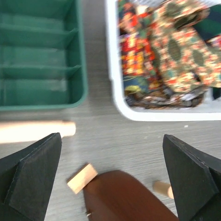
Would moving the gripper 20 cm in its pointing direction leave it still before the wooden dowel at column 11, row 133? No
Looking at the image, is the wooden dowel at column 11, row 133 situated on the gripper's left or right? Left
